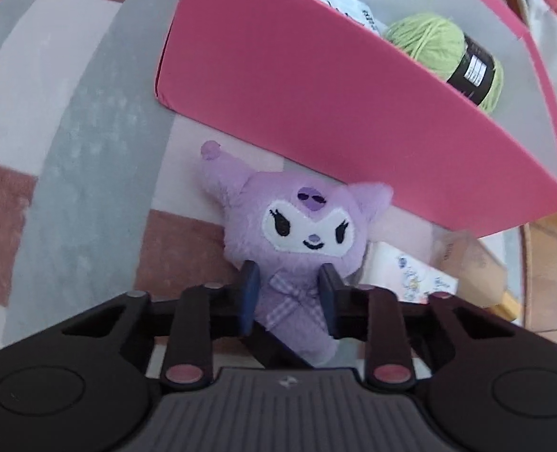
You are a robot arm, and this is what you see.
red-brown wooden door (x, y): not visible
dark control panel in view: no
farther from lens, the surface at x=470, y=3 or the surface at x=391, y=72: the surface at x=470, y=3
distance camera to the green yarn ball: 23.4 cm
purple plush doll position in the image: x=306, y=238
